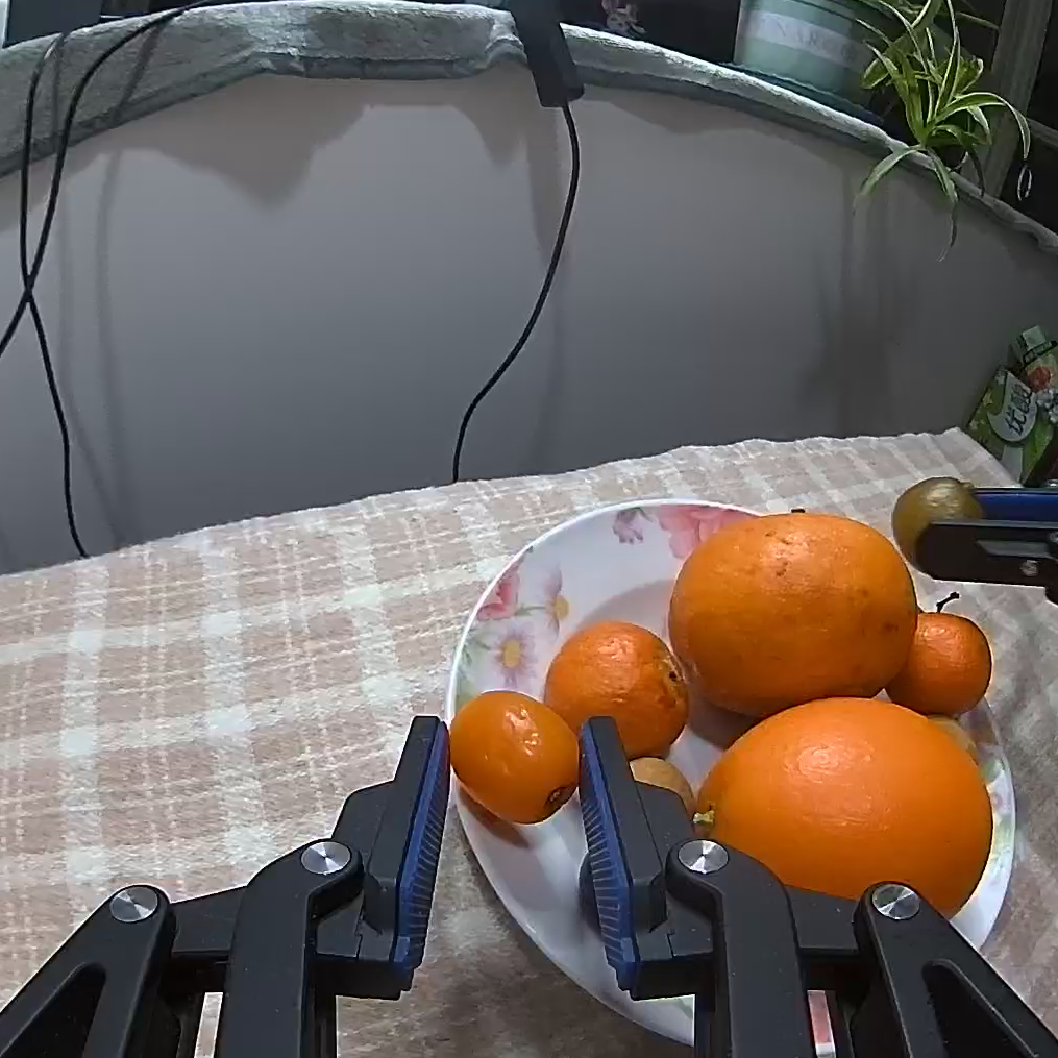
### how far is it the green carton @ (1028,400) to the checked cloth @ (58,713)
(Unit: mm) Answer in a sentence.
In the real scene, the green carton @ (1028,400) and the checked cloth @ (58,713) are separated by 935 millimetres, point to point.

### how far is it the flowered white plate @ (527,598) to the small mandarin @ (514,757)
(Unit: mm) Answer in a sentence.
In the real scene, the flowered white plate @ (527,598) and the small mandarin @ (514,757) are separated by 73 millimetres, point to point.

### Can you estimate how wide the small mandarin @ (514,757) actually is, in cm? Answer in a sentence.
The span of the small mandarin @ (514,757) from edge to edge is 2.7 centimetres.

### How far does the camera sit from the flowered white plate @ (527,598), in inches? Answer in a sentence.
Measured from the camera, the flowered white plate @ (527,598) is 7.2 inches away.

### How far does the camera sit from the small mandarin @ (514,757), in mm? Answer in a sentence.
The small mandarin @ (514,757) sits 114 millimetres from the camera.

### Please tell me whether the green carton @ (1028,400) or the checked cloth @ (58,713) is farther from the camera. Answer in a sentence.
Out of the green carton @ (1028,400) and the checked cloth @ (58,713), the one further from the camera is the green carton.

